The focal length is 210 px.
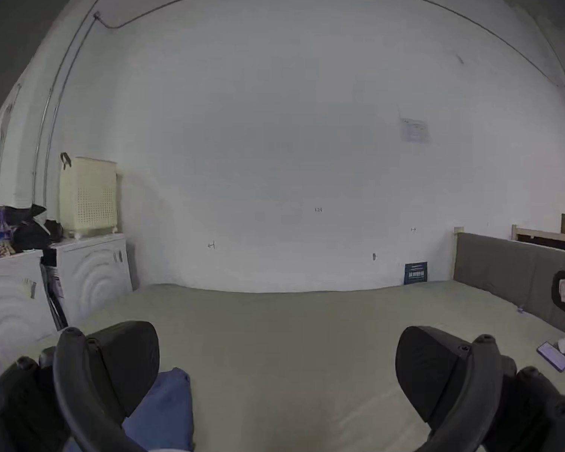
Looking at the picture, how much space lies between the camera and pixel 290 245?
120.9 cm

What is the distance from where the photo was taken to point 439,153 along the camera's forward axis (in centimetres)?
111.6

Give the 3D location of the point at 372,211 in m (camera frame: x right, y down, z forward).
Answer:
(0.525, -0.087, 1.174)

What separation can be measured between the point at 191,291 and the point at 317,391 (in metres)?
0.97

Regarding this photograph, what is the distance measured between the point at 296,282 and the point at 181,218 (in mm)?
814

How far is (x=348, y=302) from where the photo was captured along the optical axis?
0.99 metres

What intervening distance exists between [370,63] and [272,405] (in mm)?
1796

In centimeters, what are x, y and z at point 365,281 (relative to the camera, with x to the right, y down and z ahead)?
(50.4, 33.3, 119.7)

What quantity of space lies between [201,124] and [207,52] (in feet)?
2.03

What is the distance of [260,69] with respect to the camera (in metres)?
1.14

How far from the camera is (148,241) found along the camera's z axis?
1267 mm

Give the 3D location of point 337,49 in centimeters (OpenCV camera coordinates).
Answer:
(37.9, -120.0, 109.2)

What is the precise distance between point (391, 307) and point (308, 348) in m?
0.49

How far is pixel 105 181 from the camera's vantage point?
1.06 m

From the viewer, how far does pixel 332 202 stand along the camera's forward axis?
1183mm

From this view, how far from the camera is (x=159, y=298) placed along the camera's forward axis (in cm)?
100.9

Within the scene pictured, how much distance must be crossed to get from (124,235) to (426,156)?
2027mm

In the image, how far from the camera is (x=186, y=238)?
1.25 m
